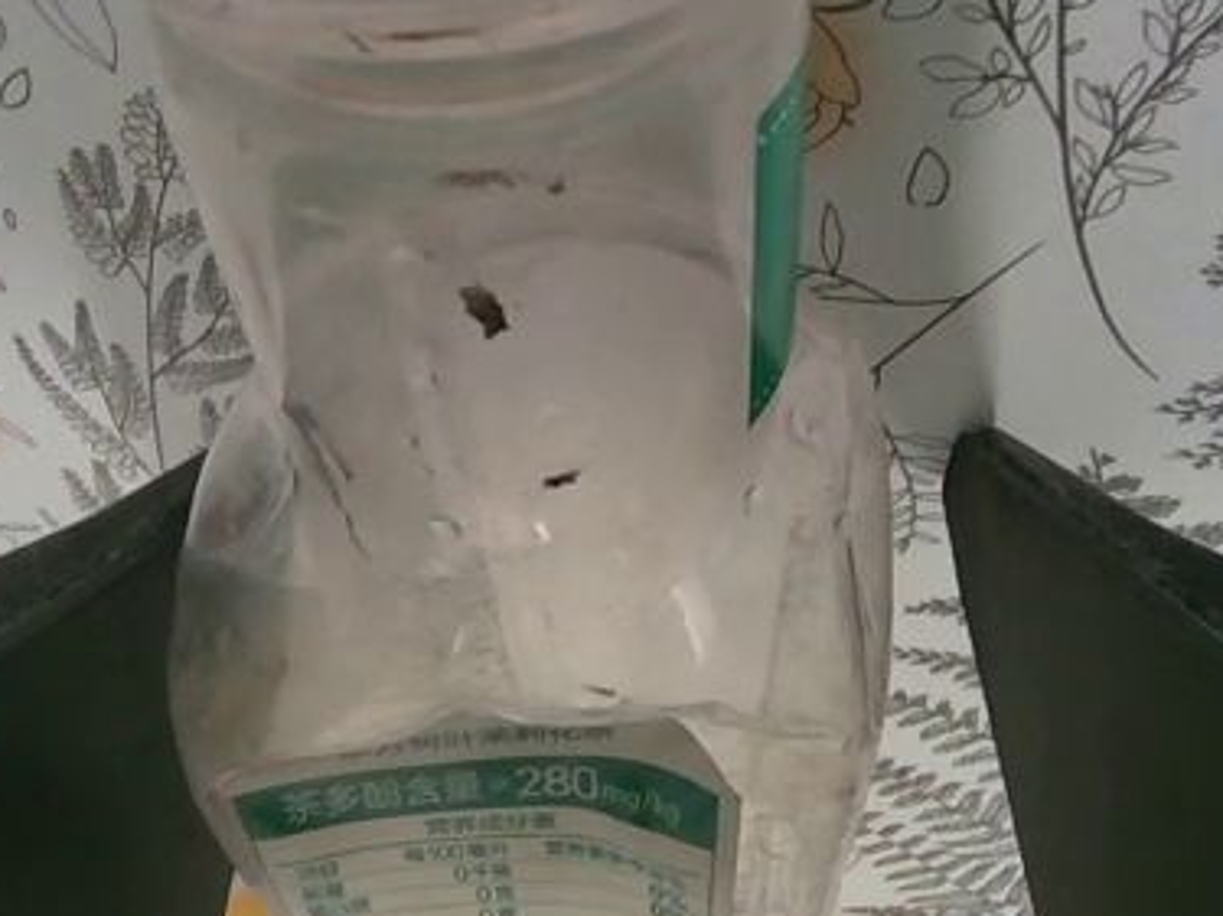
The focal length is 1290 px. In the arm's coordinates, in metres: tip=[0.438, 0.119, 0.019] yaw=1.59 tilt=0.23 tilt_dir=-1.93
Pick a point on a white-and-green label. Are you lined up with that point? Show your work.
White-and-green label: pixel (497, 891)
Going straight down, the gripper lands at: (624, 446)
Offset right in the image ≈ 0.000 m
Offset up in the image ≈ 0.000 m
Image right, in the arm's axes = (cos(yaw), sin(yaw)) = (cos(1.59), sin(1.59)) = (-0.019, 1.000)
Image up, in the arm's axes = (-sin(yaw), cos(yaw)) = (-1.000, -0.019)
Move = offset right * image right + offset up * image up = 0.000 * (-0.019, 1.000) + 0.000 * (-1.000, -0.019) = (0.000, 0.000) m
Goal = tip + move = (0.438, 0.119) + (0.000, 0.000) = (0.438, 0.119) m
Length of the move = sqrt(0.000^2 + 0.000^2) = 0.000 m
Lined up (within 0.02 m)? 0.000 < 0.02, so yes
